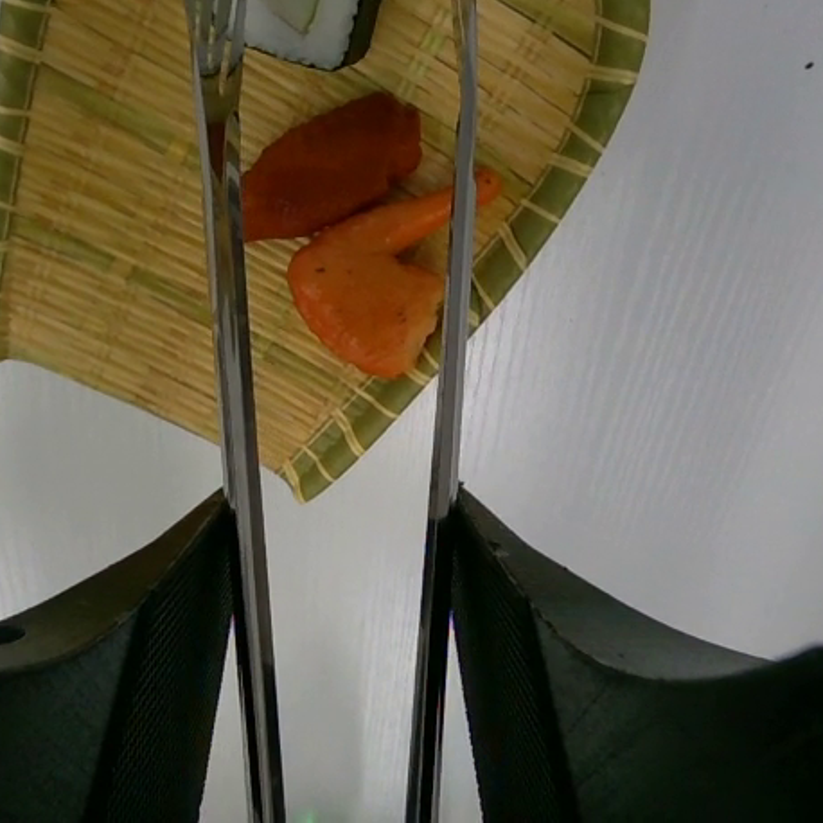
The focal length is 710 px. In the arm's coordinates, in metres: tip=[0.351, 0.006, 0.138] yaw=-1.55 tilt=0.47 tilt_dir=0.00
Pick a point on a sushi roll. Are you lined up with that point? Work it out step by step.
Sushi roll: pixel (311, 9)
Spot straight below the gripper: (340, 363)
Error right in the picture ≈ -0.008 m
Error up in the picture ≈ 0.098 m
Picture right, in the arm's axes = (cos(yaw), sin(yaw)) = (cos(-1.55), sin(-1.55)) = (0.021, -1.000)
Picture up, in the arm's axes = (-sin(yaw), cos(yaw)) = (1.000, 0.021)
Move = error right × picture right + error up × picture up = -0.008 × (0.021, -1.000) + 0.098 × (1.000, 0.021) = (0.098, 0.010) m
Goal = tip + move = (0.351, 0.006) + (0.098, 0.010) = (0.449, 0.016) m
Length of the move = √(0.098² + 0.010²) = 0.099 m
Lined up (within 0.02 m)? 0.099 ≥ 0.02, so no
